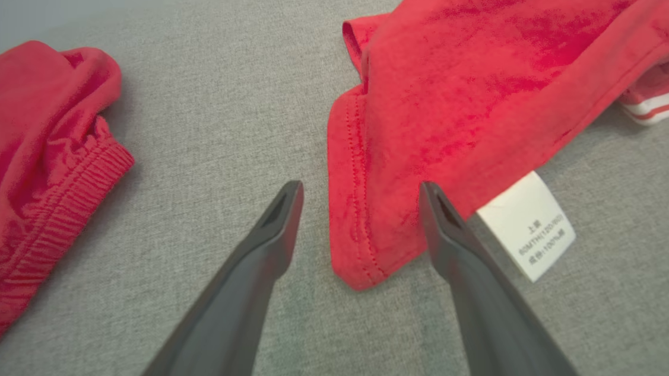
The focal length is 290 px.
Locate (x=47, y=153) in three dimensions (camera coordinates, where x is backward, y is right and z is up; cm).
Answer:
(-13.7, -13.4, 1.6)

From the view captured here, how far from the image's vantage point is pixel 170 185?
155mm

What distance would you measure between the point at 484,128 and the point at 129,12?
0.33 m

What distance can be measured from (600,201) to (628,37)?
0.07m

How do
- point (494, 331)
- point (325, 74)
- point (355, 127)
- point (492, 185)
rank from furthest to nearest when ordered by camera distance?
point (325, 74) → point (355, 127) → point (492, 185) → point (494, 331)

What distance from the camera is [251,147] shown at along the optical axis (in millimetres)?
163

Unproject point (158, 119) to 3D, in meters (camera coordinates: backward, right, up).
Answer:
(-0.183, -0.108, 0.042)

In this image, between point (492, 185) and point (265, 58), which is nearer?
point (492, 185)

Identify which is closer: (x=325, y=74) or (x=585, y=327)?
(x=585, y=327)

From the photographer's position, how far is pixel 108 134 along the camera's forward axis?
15.1cm

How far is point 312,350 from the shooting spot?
115 mm

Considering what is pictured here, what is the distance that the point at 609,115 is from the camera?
0.15 m

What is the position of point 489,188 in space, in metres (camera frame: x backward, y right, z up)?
(-0.107, 0.059, 0.000)

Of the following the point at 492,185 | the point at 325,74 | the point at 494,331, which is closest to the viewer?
the point at 494,331

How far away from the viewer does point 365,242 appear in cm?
11.2

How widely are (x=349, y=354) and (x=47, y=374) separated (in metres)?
0.12

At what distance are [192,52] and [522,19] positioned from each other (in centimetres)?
21.8

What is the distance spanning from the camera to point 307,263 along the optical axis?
13.0 centimetres

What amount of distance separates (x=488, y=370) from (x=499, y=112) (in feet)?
0.32

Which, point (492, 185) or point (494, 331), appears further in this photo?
point (492, 185)

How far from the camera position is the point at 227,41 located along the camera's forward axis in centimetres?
22.2

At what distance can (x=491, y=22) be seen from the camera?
0.12m

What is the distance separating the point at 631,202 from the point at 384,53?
0.453 feet
